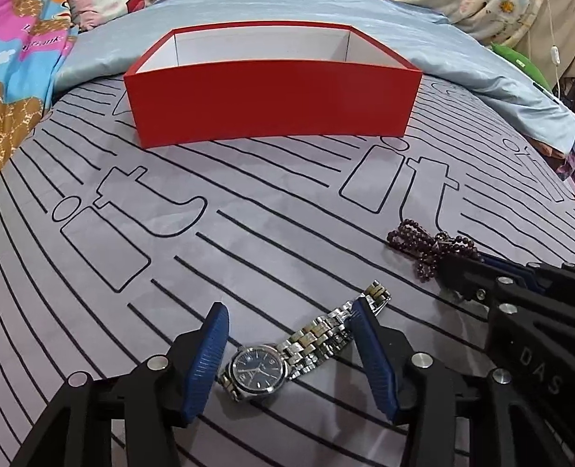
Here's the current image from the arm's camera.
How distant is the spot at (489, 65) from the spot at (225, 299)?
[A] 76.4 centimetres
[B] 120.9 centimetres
A
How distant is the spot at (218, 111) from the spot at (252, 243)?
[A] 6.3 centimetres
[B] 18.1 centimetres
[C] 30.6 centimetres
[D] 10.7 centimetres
D
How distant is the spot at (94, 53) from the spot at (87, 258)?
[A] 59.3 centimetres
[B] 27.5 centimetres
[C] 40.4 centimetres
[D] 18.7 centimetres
C
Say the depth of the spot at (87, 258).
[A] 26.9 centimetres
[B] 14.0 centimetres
B
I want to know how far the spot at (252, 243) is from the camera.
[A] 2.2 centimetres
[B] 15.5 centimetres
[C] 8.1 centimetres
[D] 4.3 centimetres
B
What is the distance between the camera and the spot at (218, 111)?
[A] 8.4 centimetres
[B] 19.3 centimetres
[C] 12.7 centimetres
B
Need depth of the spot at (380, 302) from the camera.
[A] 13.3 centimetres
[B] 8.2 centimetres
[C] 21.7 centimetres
A
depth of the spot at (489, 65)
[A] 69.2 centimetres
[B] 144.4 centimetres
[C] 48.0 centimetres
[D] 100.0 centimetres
C
